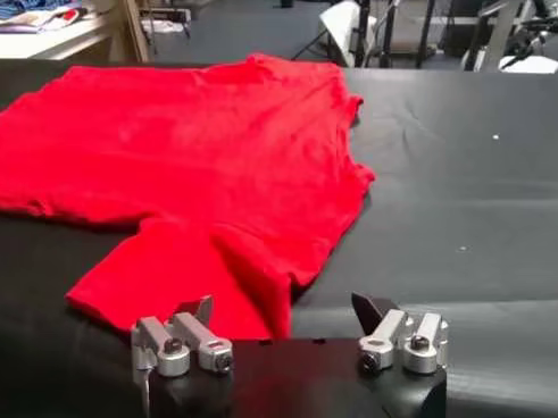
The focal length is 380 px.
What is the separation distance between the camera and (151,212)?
32.7cm

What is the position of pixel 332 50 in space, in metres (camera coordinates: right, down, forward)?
(0.478, -1.427, 3.402)

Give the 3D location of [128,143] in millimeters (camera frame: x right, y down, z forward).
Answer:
(-180, -78, 442)

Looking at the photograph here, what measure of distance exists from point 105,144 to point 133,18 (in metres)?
0.844

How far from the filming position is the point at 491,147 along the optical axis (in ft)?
1.453

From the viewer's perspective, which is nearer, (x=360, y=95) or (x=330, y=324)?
(x=330, y=324)

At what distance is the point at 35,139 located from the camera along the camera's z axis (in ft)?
1.468

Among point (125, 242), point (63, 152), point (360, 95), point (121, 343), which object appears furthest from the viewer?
point (360, 95)

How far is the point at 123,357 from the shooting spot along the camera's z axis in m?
0.229

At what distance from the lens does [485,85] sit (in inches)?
23.34

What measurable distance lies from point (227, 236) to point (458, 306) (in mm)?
174

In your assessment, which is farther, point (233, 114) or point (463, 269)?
point (233, 114)

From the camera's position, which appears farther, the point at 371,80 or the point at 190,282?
the point at 371,80

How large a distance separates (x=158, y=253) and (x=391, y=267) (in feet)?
0.589

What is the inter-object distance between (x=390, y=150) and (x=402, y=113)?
0.108 meters

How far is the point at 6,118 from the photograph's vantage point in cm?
49.1

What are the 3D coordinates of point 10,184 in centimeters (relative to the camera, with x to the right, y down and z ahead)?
(-27.2, -2.5, 36.8)

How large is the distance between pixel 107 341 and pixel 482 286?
0.267 metres

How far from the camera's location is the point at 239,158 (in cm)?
41.1

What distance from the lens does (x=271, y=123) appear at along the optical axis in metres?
0.475

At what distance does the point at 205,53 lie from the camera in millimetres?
3590

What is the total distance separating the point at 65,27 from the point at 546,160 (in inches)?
45.53

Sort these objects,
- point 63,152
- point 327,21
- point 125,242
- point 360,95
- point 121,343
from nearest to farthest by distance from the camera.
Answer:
point 121,343 < point 125,242 < point 63,152 < point 360,95 < point 327,21
